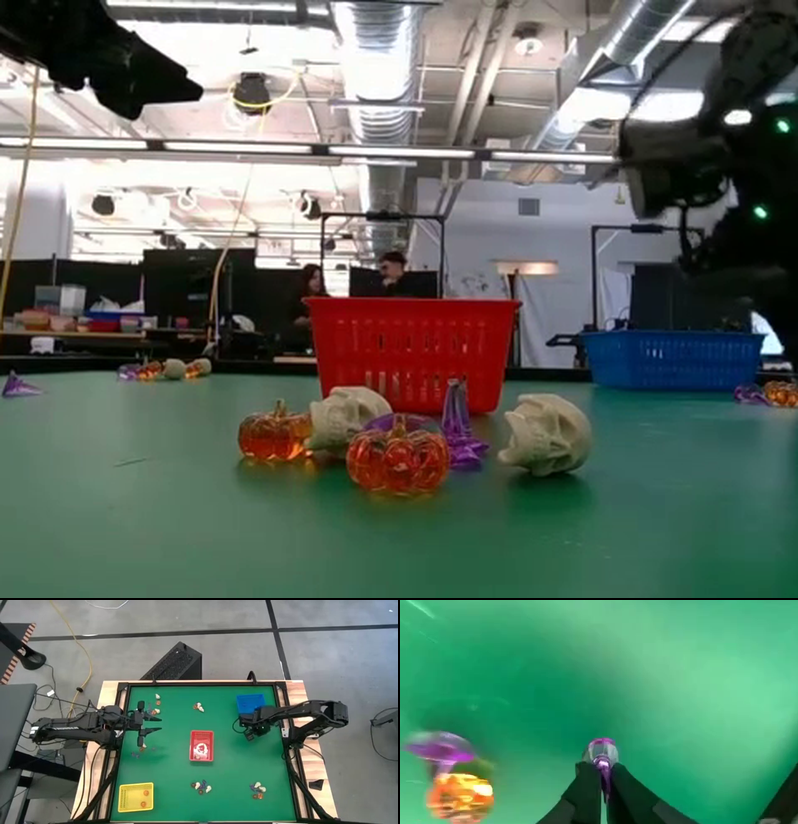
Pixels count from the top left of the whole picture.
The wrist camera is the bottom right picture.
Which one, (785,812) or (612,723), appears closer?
(612,723)

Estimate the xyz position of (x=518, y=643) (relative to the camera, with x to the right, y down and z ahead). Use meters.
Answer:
(-0.030, -0.025, 0.100)

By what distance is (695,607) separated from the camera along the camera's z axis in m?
0.11

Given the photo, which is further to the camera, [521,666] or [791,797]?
[791,797]

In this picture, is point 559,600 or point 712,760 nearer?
point 559,600

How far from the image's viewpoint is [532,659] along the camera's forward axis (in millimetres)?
103

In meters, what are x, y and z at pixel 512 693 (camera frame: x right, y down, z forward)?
(-0.034, -0.007, 0.104)

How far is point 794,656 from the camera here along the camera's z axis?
0.13 metres

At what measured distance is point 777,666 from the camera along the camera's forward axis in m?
0.13

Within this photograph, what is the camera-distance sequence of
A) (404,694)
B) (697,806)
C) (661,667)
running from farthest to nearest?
1. (697,806)
2. (661,667)
3. (404,694)

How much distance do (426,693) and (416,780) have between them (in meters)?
0.04

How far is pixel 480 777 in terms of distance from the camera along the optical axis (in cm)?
11.0

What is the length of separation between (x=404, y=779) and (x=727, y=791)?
153mm

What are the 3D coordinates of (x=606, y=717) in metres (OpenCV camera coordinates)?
(0.003, 0.003, 0.117)

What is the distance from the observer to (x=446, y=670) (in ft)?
0.31

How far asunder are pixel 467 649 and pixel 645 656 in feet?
0.22

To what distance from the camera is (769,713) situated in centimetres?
13.8

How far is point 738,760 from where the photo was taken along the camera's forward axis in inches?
5.56

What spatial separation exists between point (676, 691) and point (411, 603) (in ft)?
0.35

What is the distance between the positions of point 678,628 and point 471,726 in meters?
0.09

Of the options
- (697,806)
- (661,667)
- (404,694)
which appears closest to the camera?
(404,694)

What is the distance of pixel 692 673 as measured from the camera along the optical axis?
122 mm

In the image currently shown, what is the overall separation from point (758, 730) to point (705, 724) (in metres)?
0.03
